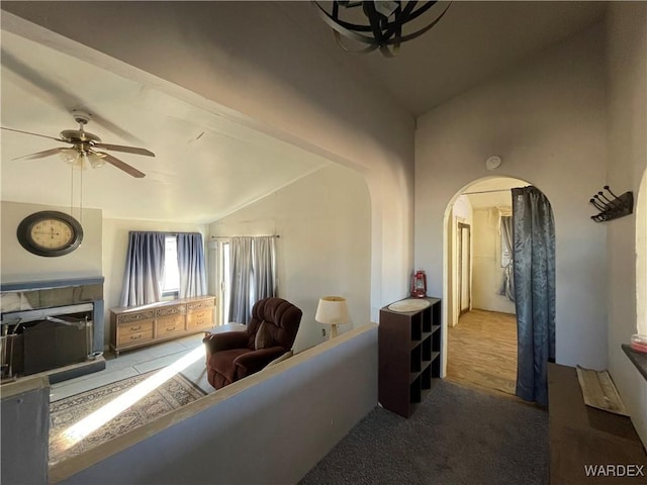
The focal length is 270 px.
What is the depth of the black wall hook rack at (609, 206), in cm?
166.1
